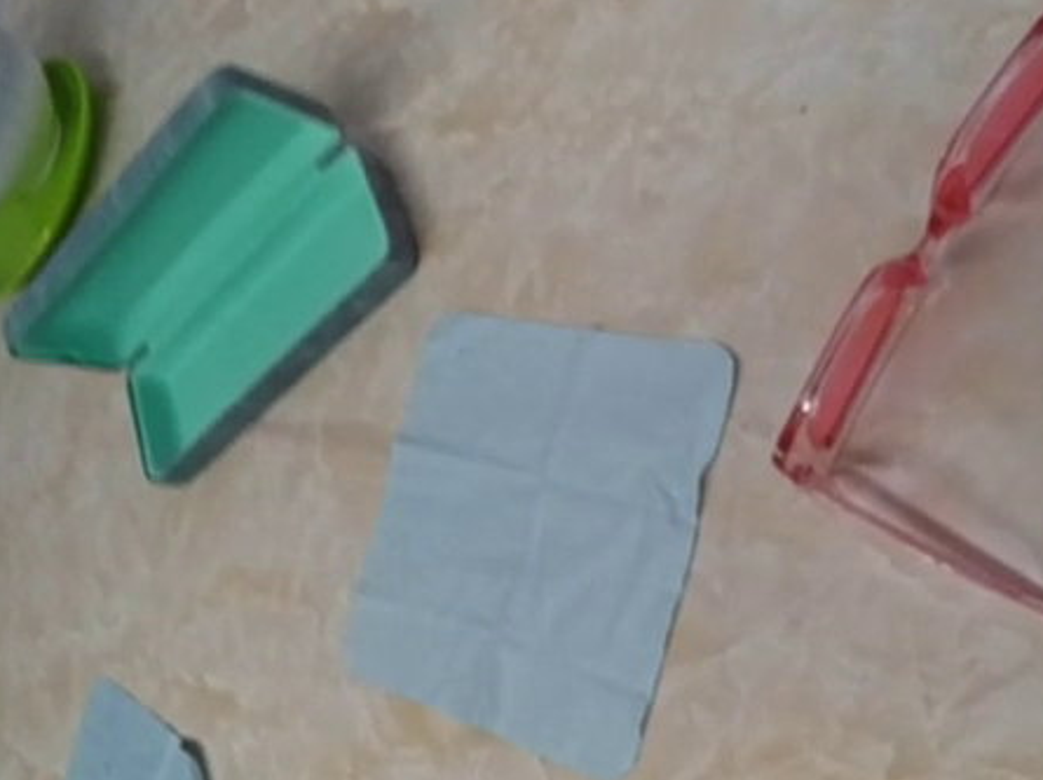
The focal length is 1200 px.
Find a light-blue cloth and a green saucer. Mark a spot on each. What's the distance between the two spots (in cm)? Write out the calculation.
Light-blue cloth: pixel (526, 570), depth ≈ 39.2 cm
Green saucer: pixel (1, 249), depth ≈ 64.4 cm
Gap across the image ≈ 37.6 cm
Depth gap = 64.4 - 39.2 = 25.2 cm
Distance = √(gap across the image² + depth gap²) = √(37.6² + 25.2²) = 45.3 cm
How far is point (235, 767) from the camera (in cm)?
45.9
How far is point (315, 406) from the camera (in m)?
0.466
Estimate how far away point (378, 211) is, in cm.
44.3
